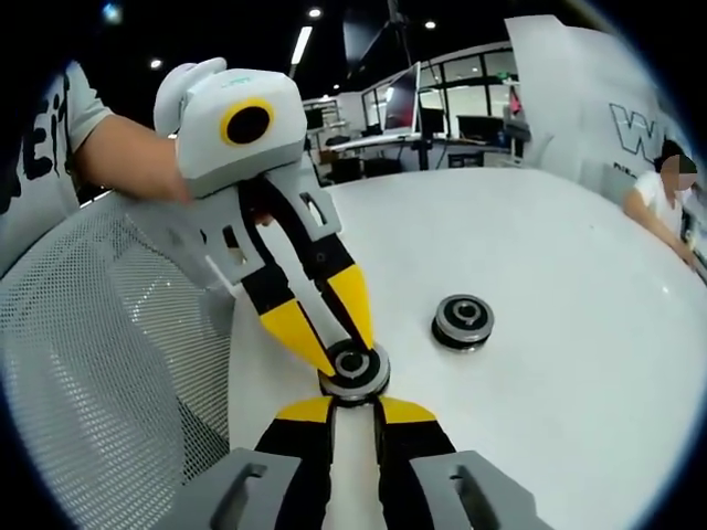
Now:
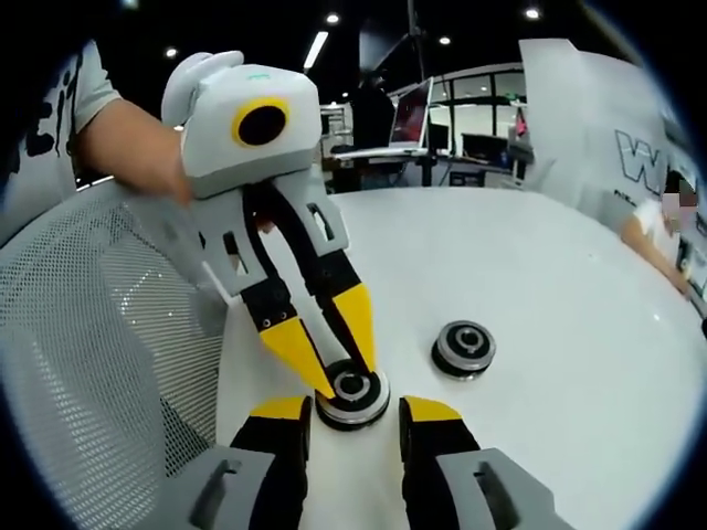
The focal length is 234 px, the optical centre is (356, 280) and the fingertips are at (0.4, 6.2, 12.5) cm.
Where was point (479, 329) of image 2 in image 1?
[477, 301]
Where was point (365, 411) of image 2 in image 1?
[365, 387]
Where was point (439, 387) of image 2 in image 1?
[439, 360]
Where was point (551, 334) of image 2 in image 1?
[552, 304]
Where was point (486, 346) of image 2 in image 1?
[484, 317]
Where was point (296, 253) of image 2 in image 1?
[294, 241]
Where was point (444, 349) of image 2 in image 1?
[442, 323]
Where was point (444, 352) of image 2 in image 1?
[442, 326]
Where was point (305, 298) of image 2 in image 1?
[303, 283]
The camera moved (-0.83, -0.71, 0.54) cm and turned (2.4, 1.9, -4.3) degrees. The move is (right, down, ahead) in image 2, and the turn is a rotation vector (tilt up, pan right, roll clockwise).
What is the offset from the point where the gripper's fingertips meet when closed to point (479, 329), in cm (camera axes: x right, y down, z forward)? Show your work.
Same point in image 1: (477, 301)
Lens distortion: too large to triangulate
Estimated depth ≈ 14.5 cm
Right of the camera ≈ 8.7 cm
Down from the camera ≈ 3.4 cm
Offset = (right, down, depth) - fingertips = (8.7, 3.4, 14.5) - (0.4, 6.2, 12.5) = (8.3, -2.8, 2.0) cm
Between the fingers? no
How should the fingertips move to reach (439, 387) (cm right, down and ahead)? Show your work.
Same point in image 1: (439, 360)
Lens distortion: too large to triangulate
Estimated depth ≈ 13.2 cm
Right of the camera ≈ 5.3 cm
Down from the camera ≈ 6.8 cm
Offset = (right, down, depth) - fingertips = (5.3, 6.8, 13.2) - (0.4, 6.2, 12.5) = (4.9, 0.6, 0.7) cm
Between the fingers? maybe
